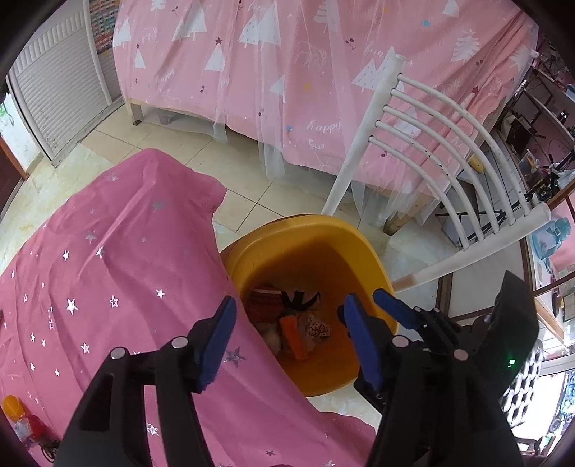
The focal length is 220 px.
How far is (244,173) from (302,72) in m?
0.614

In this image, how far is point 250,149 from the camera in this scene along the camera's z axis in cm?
119.1

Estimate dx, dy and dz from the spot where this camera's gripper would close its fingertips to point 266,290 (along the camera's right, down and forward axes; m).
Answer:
(-0.044, 0.055, 0.293)

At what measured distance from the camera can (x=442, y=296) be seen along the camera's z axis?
0.982m

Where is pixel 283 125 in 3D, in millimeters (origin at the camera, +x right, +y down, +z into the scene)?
(-24, -490, 814)

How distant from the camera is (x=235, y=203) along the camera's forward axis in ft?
3.424

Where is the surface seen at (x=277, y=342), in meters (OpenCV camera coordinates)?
(-0.021, 0.186, 0.389)

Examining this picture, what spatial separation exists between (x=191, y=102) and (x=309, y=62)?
2.136ft

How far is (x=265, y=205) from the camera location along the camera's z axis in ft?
3.485

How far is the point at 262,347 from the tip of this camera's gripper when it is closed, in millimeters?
40

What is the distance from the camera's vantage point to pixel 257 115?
0.834 m

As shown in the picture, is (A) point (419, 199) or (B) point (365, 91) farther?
(A) point (419, 199)

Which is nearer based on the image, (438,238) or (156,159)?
(156,159)

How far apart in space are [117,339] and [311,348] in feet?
1.202

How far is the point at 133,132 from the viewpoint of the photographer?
1178 millimetres

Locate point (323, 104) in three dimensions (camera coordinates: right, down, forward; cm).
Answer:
(13.3, -54.6, 72.6)

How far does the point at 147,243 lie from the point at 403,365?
17.6cm

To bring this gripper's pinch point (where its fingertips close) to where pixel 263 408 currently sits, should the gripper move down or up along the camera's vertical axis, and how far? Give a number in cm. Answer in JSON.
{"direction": "down", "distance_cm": 7.2}

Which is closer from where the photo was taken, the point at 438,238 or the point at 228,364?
the point at 228,364

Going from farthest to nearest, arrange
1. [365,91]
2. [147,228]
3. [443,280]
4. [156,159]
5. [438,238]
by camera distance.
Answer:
[438,238] > [443,280] > [365,91] > [156,159] > [147,228]

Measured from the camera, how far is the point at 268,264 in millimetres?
368

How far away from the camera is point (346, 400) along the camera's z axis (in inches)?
28.62

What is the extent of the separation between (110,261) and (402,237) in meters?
1.236

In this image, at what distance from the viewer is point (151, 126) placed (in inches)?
47.67

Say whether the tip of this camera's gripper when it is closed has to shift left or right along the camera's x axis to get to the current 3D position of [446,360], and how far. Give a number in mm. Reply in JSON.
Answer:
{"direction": "right", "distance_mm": 60}

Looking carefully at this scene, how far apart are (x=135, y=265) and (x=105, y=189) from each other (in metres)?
0.097

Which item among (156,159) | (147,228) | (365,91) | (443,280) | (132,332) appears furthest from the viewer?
(443,280)
